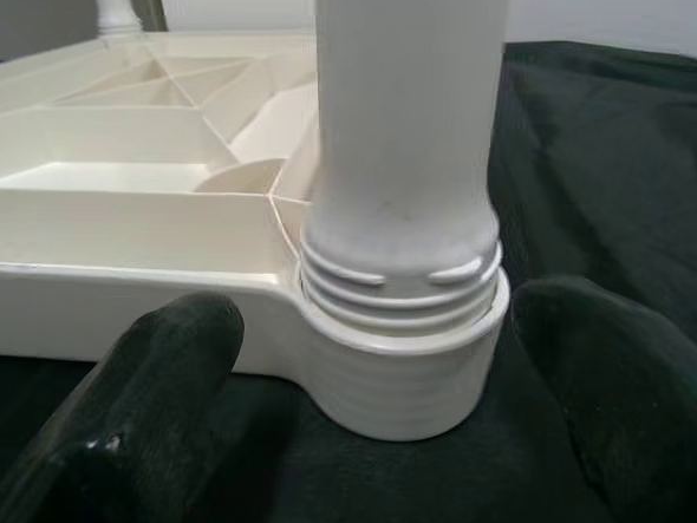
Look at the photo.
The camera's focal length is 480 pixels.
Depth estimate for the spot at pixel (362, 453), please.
12.5 centimetres
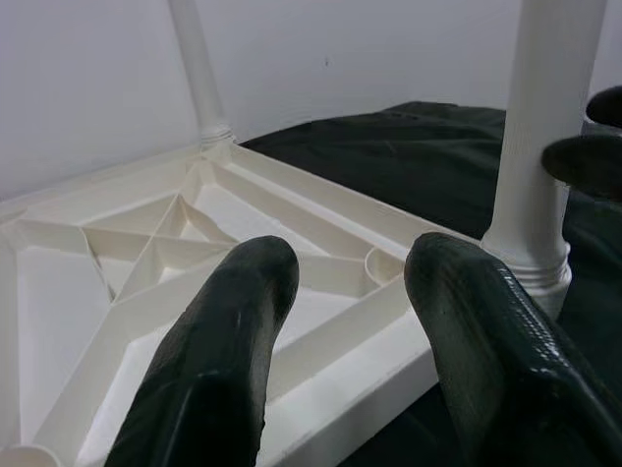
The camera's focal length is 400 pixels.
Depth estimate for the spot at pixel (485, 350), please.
6.1 centimetres
